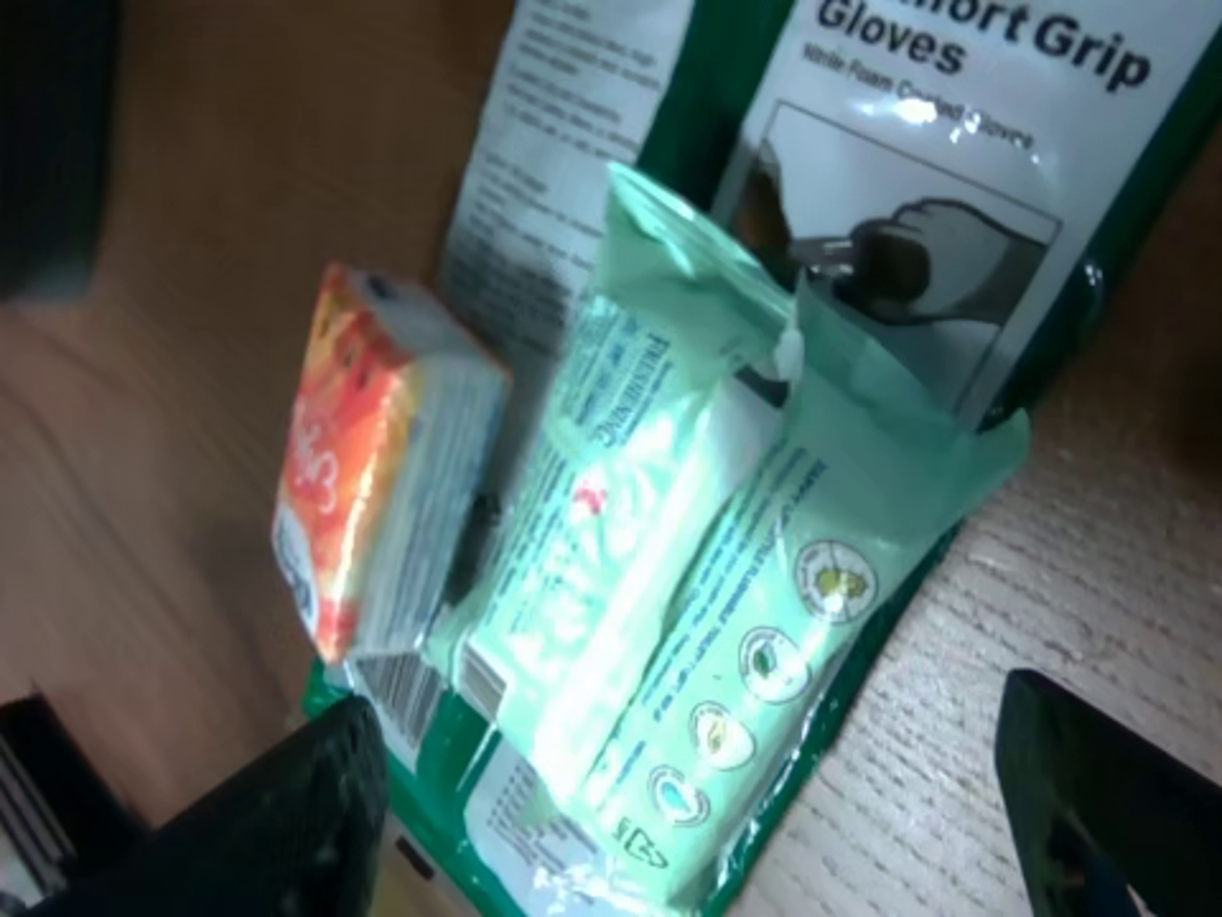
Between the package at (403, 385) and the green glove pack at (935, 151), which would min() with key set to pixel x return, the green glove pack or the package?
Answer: The package.
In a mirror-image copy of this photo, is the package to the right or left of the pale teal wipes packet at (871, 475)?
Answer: Right.
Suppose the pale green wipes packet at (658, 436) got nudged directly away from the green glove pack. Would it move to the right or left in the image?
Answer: Left.
